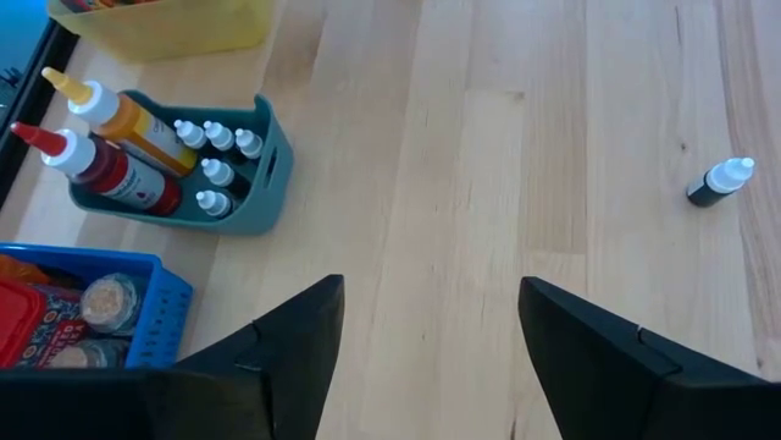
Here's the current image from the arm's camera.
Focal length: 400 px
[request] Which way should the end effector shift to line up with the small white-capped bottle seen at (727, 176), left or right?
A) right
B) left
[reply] A)
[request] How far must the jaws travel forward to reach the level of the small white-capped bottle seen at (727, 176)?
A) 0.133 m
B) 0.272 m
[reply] A)
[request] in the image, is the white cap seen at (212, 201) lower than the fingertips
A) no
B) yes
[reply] A)
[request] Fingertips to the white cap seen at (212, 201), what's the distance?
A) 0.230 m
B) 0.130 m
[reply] A)
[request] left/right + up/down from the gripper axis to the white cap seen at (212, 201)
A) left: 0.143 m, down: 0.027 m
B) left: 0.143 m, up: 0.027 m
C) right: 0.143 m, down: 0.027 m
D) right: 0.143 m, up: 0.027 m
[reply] A)
